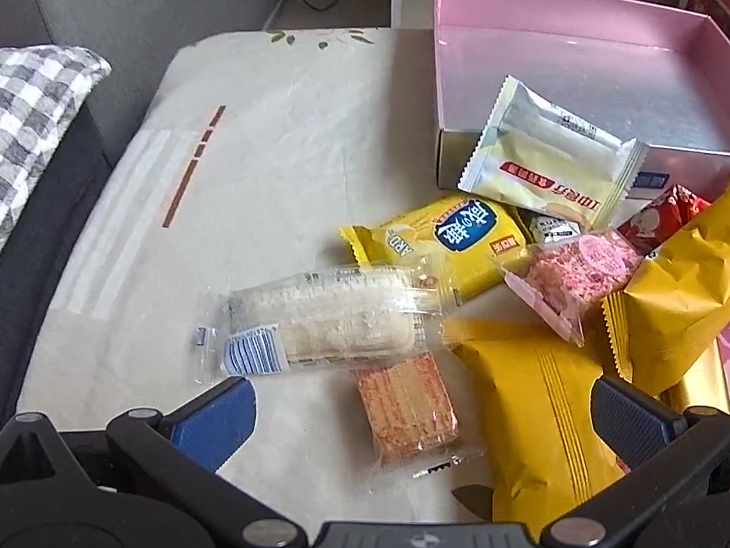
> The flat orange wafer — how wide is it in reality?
Something like 3.5 cm.
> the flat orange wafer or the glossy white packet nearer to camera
The flat orange wafer, I think.
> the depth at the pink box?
The pink box sits about 39.5 cm away.
